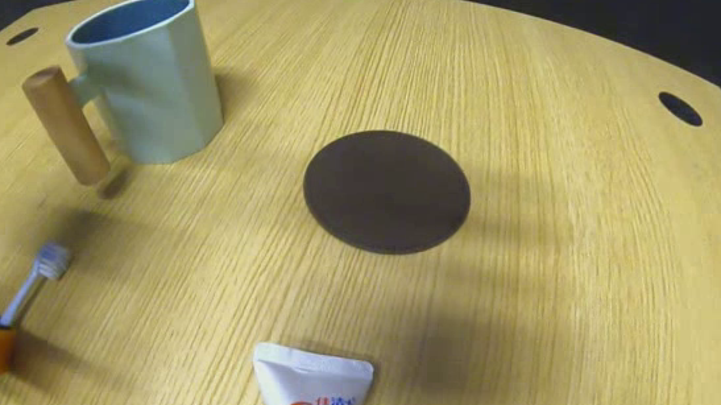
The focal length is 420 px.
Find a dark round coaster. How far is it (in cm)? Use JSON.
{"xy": [388, 191], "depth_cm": 19.5}
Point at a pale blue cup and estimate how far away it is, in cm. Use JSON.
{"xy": [149, 94], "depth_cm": 17.5}
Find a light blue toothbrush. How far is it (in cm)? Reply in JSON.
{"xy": [36, 279], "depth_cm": 17.8}
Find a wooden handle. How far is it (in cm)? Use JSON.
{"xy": [66, 125], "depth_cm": 15.6}
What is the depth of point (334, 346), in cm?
15.8
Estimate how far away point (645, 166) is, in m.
0.205
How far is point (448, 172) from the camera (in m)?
0.201
